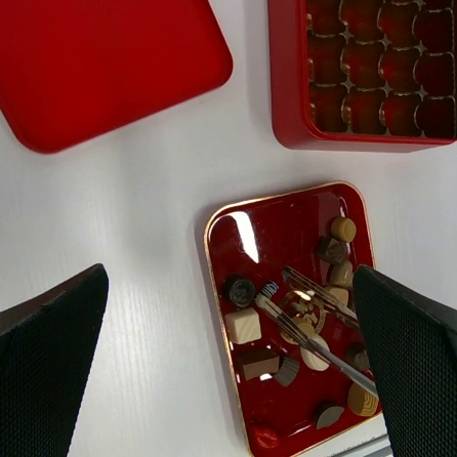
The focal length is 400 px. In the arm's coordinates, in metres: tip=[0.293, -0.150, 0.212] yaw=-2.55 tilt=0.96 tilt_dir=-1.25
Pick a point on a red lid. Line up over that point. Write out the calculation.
Red lid: at (85, 51)
Going straight down, the gripper lands at: (144, 257)
Gap right in the picture ≈ -0.048 m
Gap up in the picture ≈ 0.160 m
Picture right, in the arm's axes = (cos(yaw), sin(yaw)) = (cos(-2.55), sin(-2.55)) = (-0.830, -0.558)
Picture up, in the arm's axes = (-sin(yaw), cos(yaw)) = (0.558, -0.830)
Move = gap right × picture right + gap up × picture up = -0.048 × (-0.830, -0.558) + 0.160 × (0.558, -0.830) = (0.129, -0.106) m
New position = tip + move = (0.293, -0.150) + (0.129, -0.106) = (0.422, -0.256) m
Distance to move = √(0.129² + (-0.106)²) = 0.167 m
Lined up before moving (within 0.02 m)? 0.167 ≥ 0.02, so no
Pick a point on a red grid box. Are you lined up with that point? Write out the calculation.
Red grid box: at (284, 72)
Going straight down, the gripper lands at: (144, 257)
Gap right in the picture ≈ 0.112 m
Gap up in the picture ≈ 0.158 m
Picture right, in the arm's axes = (cos(yaw), sin(yaw)) = (cos(-2.55), sin(-2.55)) = (-0.830, -0.558)
Picture up, in the arm's axes = (-sin(yaw), cos(yaw)) = (0.558, -0.830)
Move = gap right × picture right + gap up × picture up = 0.112 × (-0.830, -0.558) + 0.158 × (0.558, -0.830) = (-0.005, -0.194) m
New position = tip + move = (0.293, -0.150) + (-0.005, -0.194) = (0.288, -0.344) m
Distance to move = √((-0.005)² + (-0.194)²) = 0.194 m
Lined up (within 0.02 m)? 0.194 ≥ 0.02, so no
